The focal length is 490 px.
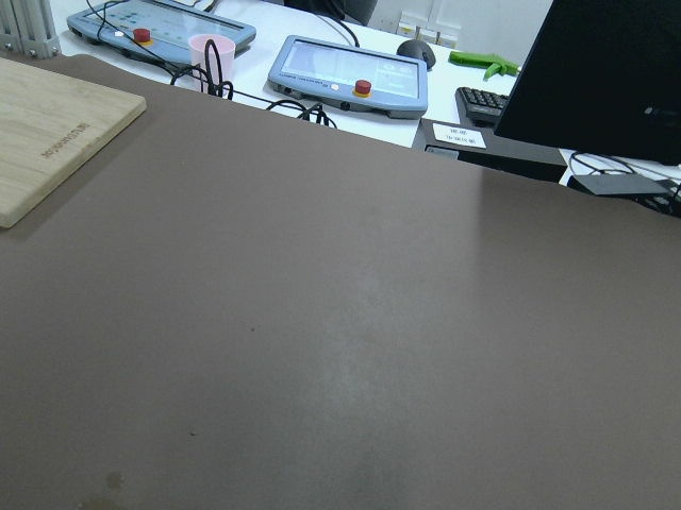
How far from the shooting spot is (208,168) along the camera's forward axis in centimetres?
54.0

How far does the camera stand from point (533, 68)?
22.79 inches

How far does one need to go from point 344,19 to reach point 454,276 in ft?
4.241

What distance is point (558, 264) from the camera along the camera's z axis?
529mm

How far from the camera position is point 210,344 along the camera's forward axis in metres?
0.384

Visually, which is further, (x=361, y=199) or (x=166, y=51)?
(x=166, y=51)

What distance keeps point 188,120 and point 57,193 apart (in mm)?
186

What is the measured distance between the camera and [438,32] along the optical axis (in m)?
2.342

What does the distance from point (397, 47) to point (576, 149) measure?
62.8cm

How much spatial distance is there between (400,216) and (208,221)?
0.670 feet

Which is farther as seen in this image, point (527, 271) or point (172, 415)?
point (527, 271)

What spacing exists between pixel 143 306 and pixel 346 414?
185 mm

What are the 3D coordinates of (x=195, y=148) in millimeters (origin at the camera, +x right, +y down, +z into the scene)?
(-168, -121, 563)

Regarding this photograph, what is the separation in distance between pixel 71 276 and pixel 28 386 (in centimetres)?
10.1

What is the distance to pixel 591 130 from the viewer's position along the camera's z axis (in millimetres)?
638

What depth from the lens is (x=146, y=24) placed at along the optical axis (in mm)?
944

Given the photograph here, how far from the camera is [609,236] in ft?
1.903

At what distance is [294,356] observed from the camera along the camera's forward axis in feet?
1.278

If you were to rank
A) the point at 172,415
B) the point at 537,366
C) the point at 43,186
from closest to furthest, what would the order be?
the point at 172,415 → the point at 537,366 → the point at 43,186

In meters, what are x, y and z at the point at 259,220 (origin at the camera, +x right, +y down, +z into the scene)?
(-0.083, -0.033, 0.495)

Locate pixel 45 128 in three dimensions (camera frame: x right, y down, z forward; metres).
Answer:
(-0.310, -0.131, 0.512)

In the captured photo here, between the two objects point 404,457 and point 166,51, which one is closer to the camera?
point 404,457

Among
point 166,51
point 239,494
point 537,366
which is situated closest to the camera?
point 239,494
